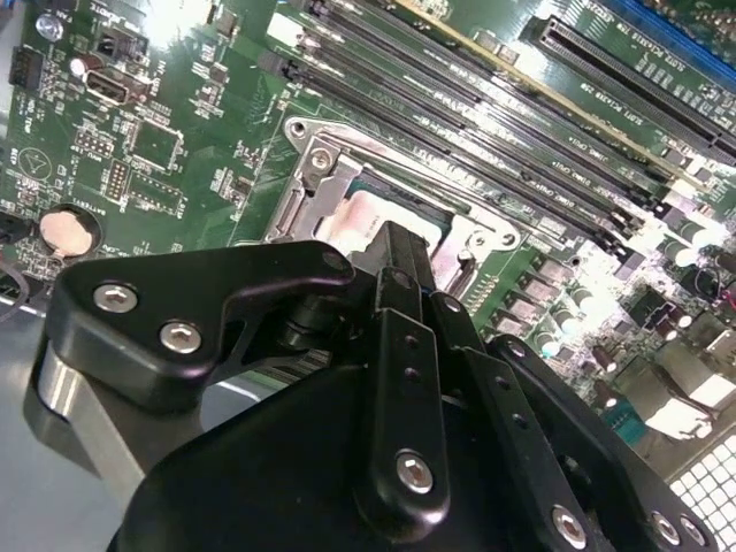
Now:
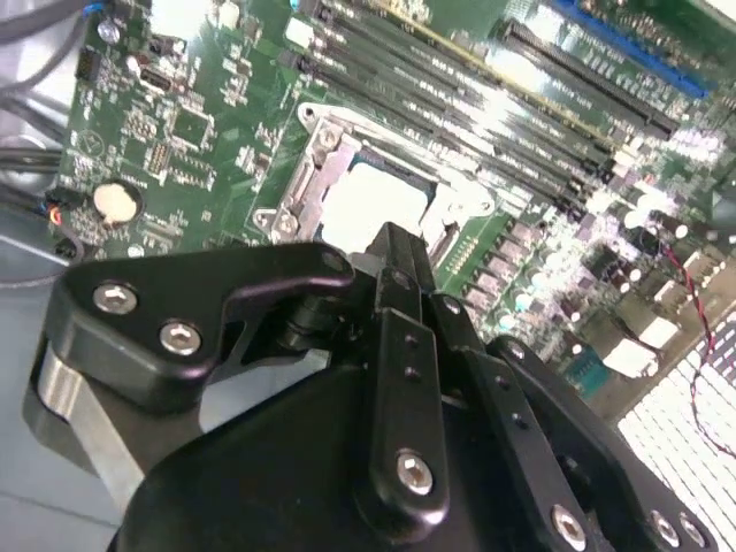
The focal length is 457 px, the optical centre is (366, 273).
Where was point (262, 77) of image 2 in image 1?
[241, 85]
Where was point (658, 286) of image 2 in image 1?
[709, 333]
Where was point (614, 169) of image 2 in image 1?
[667, 199]
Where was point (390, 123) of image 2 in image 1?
[397, 142]
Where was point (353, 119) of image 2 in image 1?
[352, 136]
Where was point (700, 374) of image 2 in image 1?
out of view
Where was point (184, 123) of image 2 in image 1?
[147, 139]
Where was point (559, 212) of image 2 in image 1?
[597, 247]
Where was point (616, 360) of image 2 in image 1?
[661, 421]
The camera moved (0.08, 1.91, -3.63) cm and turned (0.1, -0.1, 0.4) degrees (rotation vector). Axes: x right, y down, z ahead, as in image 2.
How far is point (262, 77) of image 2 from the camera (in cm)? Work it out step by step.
In image 1: (241, 85)
Lens distortion: small
Corrected for the turn = (241, 85) rotated by (-0.1, 0.1, -0.4) degrees = (241, 87)
Disparity in x = 241 - 262 = -21 px
Pixels from centre = 241 - 366 = -125 px
Depth = (focal length * move right - pixels from centre * move ahead) / disparity = (457 * 0.08 - (-125) * (-3.63)) / (-21) = (36.56 - 453.75) / (-21) = -417.19 / (-21) = 19.9 cm
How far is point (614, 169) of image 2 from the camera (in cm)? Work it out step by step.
In image 1: (667, 199)
Lens distortion: small
Corrected for the turn = (667, 199) rotated by (-0.1, 0.1, -0.4) degrees = (668, 198)
Disparity in x = 668 - 614 = 54 px
Pixels from centre = 668 - 366 = 302 px
Depth = (focal length * move right - pixels from centre * move ahead) / disparity = (457 * 0.08 - 302 * (-3.63)) / 54 = (36.56 - (-1096.26)) / 54 = 1132.82 / 54 = 21.0 cm
